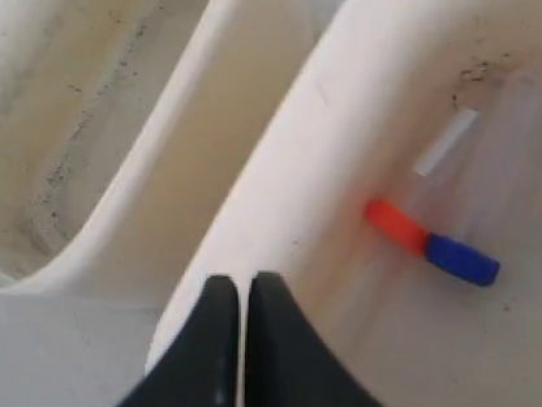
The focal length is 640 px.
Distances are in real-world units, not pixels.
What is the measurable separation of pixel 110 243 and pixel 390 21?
0.15m

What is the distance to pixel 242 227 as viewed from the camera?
0.25 metres

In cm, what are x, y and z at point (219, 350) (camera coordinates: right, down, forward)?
(-0.7, 2.0, 9.0)

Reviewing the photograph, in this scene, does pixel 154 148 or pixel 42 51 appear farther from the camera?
pixel 42 51

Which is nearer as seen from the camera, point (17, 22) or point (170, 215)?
point (170, 215)

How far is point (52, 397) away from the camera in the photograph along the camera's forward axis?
0.40 m

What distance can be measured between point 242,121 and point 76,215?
0.531 ft

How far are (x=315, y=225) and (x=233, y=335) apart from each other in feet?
0.63

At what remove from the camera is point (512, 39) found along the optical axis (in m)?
0.32

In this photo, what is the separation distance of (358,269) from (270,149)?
134 millimetres

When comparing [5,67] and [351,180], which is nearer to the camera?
[351,180]

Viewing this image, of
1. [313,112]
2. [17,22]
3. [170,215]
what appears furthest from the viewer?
[17,22]

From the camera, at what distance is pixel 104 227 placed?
26.3cm

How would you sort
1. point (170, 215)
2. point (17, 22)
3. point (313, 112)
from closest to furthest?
1. point (313, 112)
2. point (170, 215)
3. point (17, 22)

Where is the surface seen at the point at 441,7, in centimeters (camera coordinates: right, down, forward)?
(7.5, -8.6, 28.0)

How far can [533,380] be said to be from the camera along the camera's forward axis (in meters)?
0.31

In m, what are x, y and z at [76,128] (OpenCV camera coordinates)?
(-0.140, -0.054, 0.453)

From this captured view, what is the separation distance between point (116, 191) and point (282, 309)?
0.579 feet

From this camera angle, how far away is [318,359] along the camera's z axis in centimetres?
8.9

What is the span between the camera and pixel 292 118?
24.8cm

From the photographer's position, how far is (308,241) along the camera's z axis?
11.17 inches

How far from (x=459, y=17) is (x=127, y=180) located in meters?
0.17

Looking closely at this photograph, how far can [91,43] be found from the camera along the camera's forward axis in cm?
44.6
